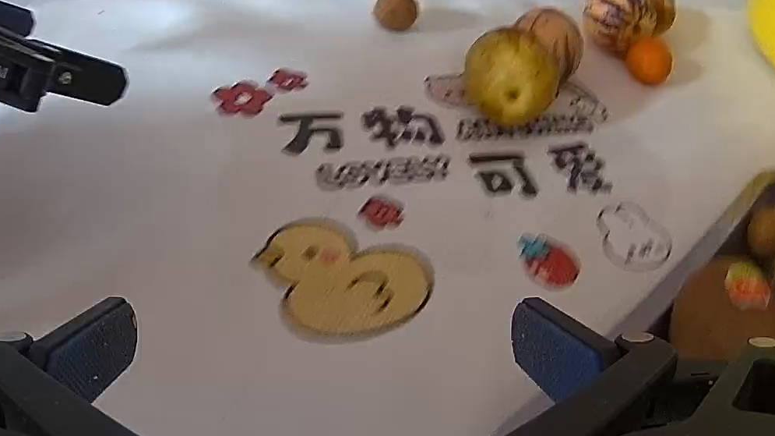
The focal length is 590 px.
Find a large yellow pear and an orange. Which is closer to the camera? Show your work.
Large yellow pear: pixel (509, 66), depth ≈ 27.7 cm
Orange: pixel (648, 59), depth ≈ 34.7 cm
Depths: 27.7 < 34.7
Closer: large yellow pear
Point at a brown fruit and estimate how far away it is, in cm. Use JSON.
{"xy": [726, 306], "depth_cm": 17.3}
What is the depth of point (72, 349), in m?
0.090
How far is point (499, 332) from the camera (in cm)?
21.6
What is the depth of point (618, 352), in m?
0.081
